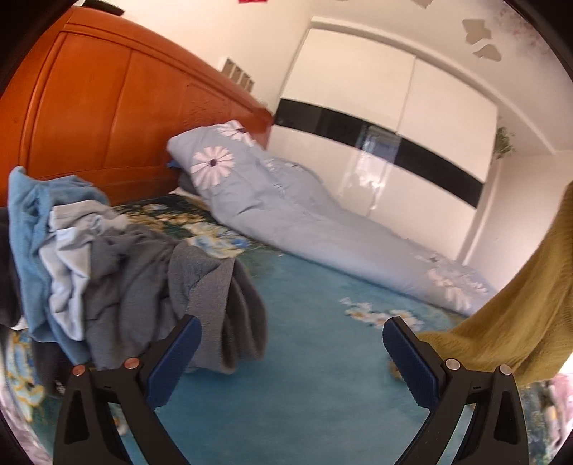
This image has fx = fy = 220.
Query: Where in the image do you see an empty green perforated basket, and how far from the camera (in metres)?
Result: I'd need a view that shows the empty green perforated basket, and this one doesn't.
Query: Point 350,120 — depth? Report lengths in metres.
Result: Around 1.48 m.
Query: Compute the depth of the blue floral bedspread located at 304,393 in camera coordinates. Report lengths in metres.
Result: Around 0.22 m.
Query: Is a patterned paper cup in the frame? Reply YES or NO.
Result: NO.
